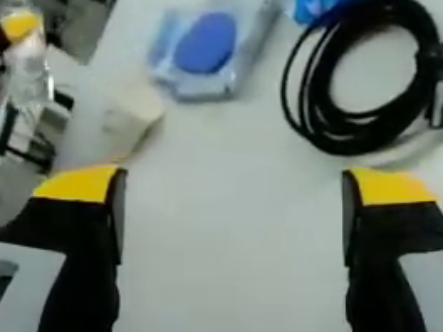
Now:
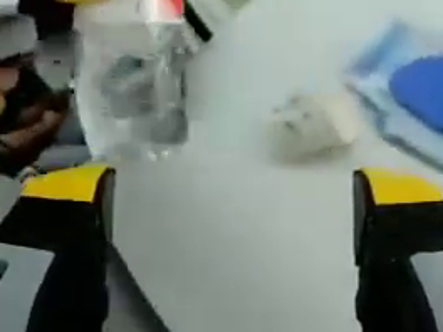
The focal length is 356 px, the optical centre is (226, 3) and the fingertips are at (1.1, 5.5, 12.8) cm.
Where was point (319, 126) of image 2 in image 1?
[122, 118]
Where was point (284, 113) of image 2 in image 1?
[100, 120]
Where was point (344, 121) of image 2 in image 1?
[142, 104]
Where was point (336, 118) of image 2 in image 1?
[130, 103]
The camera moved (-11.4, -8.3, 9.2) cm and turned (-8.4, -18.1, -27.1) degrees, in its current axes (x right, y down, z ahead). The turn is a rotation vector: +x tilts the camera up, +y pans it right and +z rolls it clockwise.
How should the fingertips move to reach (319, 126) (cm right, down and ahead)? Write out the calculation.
Match in image 1: (122, 118)
Lens distortion: too large to triangulate
Estimated depth ~ 30.6 cm
Right of the camera ~ 8.6 cm
Down from the camera ~ 11.4 cm
Offset = (right, down, depth) - fingertips = (8.6, 11.4, 30.6) - (1.1, 5.5, 12.8) = (7.5, 5.9, 17.8) cm
Would the fingertips close on that exact spot? no
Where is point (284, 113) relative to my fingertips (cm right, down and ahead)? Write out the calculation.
Match in image 1: (100, 120)
Lens distortion: too large to triangulate
Estimated depth ~ 34.0 cm
Right of the camera ~ 5.8 cm
Down from the camera ~ 11.0 cm
Offset = (right, down, depth) - fingertips = (5.8, 11.0, 34.0) - (1.1, 5.5, 12.8) = (4.7, 5.5, 21.2) cm
Would the fingertips close on that exact spot? no
